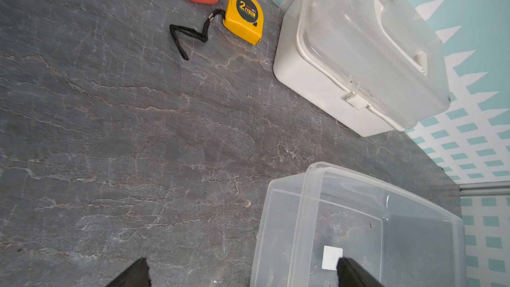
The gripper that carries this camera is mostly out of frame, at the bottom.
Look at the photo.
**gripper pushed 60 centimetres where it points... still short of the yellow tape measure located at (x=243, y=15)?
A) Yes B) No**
B

